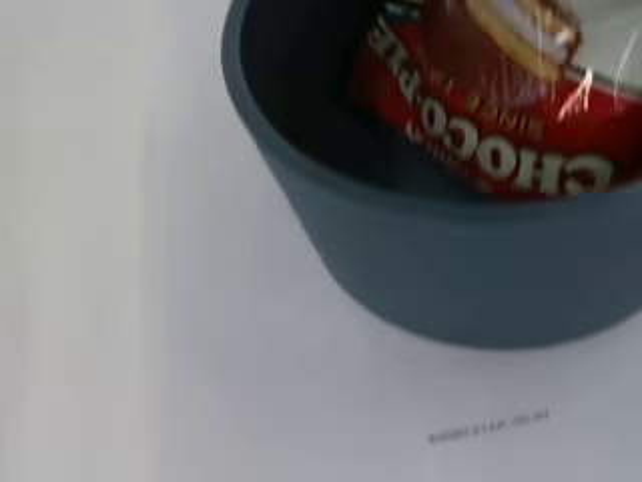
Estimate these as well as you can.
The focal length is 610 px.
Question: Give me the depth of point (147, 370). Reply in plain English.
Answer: Depth: 22.6 cm.

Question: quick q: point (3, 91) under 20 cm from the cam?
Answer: no

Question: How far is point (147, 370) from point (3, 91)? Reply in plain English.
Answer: That's roughly 24.0 cm.

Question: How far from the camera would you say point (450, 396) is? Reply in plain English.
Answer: 19.6 cm, roughly.

